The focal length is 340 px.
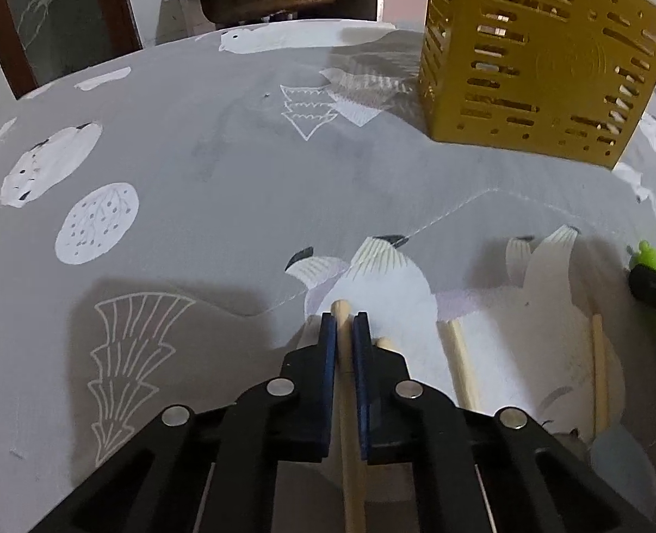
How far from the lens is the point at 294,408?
0.07 m

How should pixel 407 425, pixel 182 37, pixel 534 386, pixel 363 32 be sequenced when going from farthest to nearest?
1. pixel 182 37
2. pixel 363 32
3. pixel 534 386
4. pixel 407 425

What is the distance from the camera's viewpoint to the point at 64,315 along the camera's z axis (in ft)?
0.42

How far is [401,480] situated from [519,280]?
9.8cm

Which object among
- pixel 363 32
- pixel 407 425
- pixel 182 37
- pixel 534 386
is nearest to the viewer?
pixel 407 425

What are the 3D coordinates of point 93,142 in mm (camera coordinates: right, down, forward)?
(-184, -91, 201)

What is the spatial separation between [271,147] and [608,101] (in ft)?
0.70

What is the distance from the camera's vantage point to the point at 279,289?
13.7 cm

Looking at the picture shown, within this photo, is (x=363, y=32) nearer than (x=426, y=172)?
No

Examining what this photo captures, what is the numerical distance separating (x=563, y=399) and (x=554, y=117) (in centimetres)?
15.9

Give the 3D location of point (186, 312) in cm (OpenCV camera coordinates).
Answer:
(-6.0, 2.0, 13.2)

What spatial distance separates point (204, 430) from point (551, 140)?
0.23 m

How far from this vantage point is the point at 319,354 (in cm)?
9.2

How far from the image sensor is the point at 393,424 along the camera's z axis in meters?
0.07

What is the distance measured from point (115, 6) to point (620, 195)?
62.22 inches

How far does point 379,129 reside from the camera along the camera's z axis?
0.19m

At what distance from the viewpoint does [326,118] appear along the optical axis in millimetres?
194

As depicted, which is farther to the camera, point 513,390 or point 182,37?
point 182,37

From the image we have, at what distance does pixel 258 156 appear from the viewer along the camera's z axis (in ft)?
0.58

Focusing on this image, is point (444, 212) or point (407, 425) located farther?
point (444, 212)

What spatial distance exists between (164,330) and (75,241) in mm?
89

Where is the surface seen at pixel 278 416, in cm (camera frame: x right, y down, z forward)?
(-1.1, 3.4, 7.0)

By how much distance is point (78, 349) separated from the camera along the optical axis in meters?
0.12
